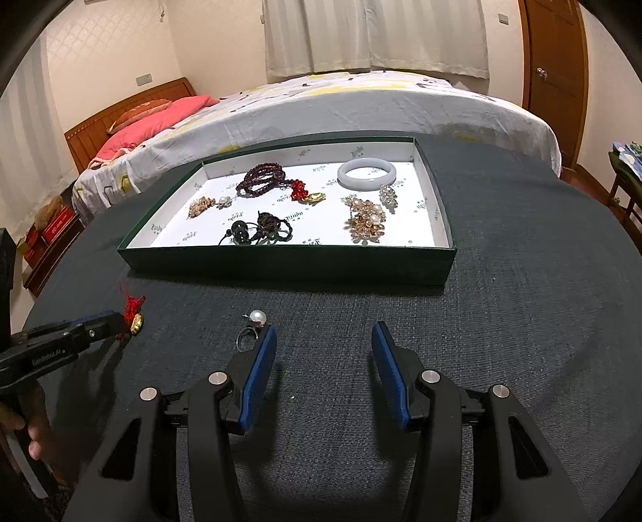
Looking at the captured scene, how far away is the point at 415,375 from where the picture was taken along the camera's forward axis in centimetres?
7.7

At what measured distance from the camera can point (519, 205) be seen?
206 millimetres

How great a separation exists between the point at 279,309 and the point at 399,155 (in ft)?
0.810

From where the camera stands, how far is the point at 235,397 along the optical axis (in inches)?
2.71

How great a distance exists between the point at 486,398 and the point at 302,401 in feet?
0.311

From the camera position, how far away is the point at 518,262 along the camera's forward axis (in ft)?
0.516

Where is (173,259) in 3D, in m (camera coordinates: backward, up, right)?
(-0.192, 0.009, -0.136)

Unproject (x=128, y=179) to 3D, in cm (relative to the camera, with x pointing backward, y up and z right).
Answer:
(-66.9, 34.2, -74.8)

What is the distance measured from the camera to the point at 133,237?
0.230m

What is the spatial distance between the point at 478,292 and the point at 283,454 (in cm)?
16.0

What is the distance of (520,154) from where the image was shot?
0.339 m

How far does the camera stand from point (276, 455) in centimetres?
10.1

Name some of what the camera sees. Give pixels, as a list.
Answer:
- pearl ring [252, 327]

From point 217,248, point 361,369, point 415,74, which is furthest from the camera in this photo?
point 415,74

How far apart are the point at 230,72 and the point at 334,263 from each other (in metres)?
2.262

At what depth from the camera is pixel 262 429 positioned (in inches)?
4.41

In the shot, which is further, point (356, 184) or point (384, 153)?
point (384, 153)

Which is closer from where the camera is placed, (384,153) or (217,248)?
(217,248)
